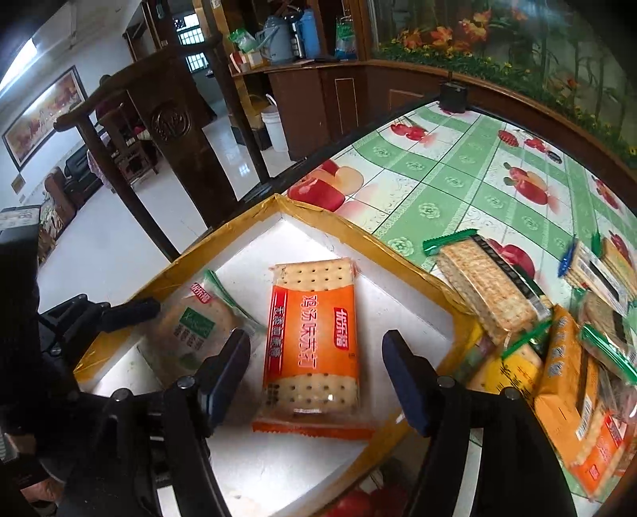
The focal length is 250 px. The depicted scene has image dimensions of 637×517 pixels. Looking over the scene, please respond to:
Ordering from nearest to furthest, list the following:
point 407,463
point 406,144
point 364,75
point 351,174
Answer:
point 407,463, point 351,174, point 406,144, point 364,75

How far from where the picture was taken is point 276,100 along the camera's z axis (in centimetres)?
127.7

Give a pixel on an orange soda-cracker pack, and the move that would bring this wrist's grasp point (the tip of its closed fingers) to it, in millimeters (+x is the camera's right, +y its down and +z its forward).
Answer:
(313, 342), offset (-3, 6, 6)

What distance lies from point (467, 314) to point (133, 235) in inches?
83.68

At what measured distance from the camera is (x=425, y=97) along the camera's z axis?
38.7 cm

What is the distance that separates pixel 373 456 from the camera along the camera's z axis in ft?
0.280

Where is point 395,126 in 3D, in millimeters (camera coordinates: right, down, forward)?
(118, -211, 306)

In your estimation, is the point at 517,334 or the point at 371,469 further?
the point at 517,334

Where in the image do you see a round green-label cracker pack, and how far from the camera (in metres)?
[191,330], 0.153 metres

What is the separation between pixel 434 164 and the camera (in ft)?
0.827

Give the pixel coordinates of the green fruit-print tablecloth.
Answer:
(458, 179)

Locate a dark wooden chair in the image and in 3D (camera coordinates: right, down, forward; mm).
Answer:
(175, 131), at (-317, -309, 424)

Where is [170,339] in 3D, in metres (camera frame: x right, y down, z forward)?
(-0.107, 0.053, 0.152)

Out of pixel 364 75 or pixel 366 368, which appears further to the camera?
pixel 364 75

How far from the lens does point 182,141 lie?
1.462ft

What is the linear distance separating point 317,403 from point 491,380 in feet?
0.337

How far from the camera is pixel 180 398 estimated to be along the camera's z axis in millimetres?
64

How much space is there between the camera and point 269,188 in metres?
0.254

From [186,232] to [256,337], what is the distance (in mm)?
1506

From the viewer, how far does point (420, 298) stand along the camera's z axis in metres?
0.138

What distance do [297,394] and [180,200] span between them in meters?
1.976
